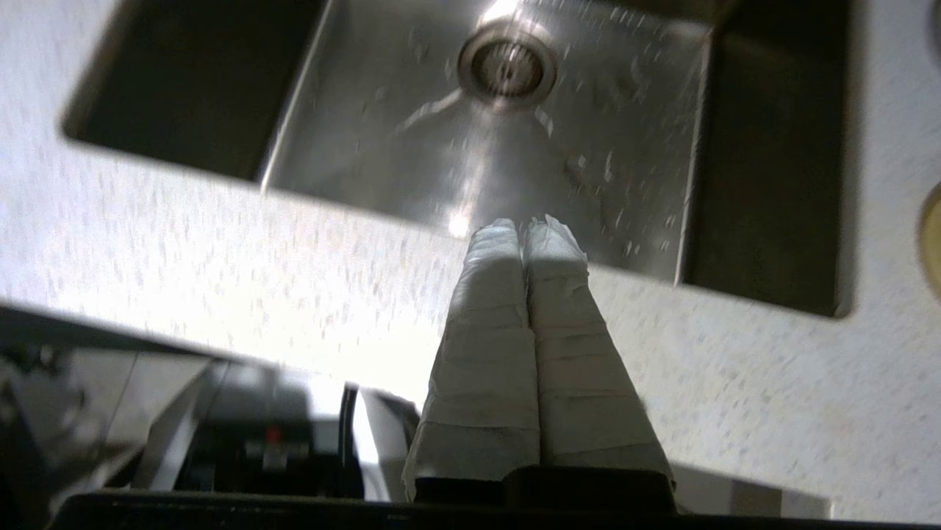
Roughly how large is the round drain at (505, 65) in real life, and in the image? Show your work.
Physical span ≈ 11.7 cm
Edge pixels: (468, 41), (547, 93)
Apparent span = √((547 - 468)² + (93 - 41)²) = 95 px
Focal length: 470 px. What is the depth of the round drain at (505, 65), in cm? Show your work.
Distance = focal length × physical span / apparent span = 470 × 11.7 / 95 = 57.9 cm
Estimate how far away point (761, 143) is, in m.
0.427
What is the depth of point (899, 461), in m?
0.258
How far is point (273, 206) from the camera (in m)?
0.284
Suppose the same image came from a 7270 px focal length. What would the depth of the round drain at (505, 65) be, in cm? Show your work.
Distance = focal length × physical span / apparent span = 7270 × 11.7 / 95 = 895.4 cm
